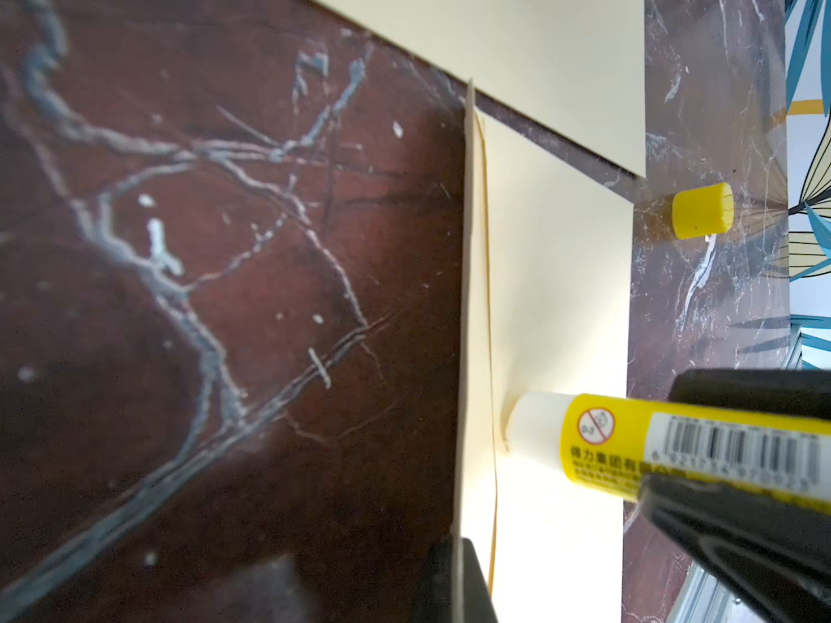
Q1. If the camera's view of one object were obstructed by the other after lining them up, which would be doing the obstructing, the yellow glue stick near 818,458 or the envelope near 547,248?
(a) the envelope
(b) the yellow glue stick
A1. b

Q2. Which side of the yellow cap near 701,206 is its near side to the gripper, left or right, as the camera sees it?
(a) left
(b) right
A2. a

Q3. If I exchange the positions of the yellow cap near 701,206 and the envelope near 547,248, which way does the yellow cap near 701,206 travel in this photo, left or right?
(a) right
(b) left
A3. b

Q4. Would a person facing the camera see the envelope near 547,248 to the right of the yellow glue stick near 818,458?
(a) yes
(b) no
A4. a

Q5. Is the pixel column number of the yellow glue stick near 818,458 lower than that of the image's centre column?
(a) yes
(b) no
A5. b

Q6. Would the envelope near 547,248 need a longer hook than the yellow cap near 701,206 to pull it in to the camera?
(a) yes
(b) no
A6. b

